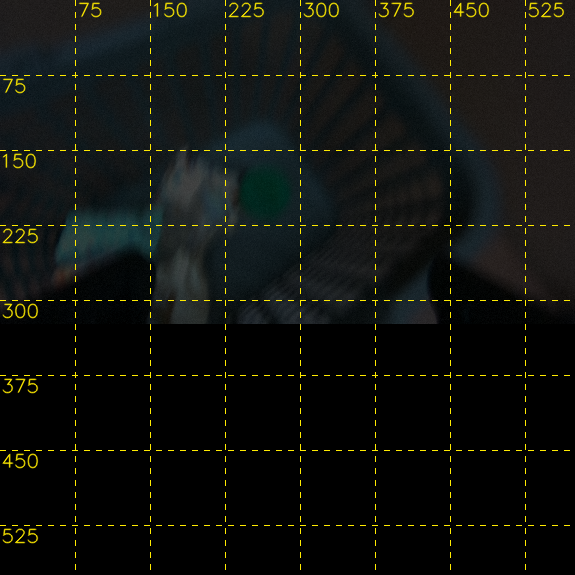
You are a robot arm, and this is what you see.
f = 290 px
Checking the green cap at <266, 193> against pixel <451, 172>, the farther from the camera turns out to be the green cap at <266, 193>.
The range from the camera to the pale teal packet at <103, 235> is 36.7 centimeters.
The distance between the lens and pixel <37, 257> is 32.4 centimeters.
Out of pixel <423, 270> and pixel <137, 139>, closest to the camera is pixel <423, 270>.
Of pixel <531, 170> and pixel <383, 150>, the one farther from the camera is pixel <531, 170>.
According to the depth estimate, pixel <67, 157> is 29.1 centimeters from the camera.
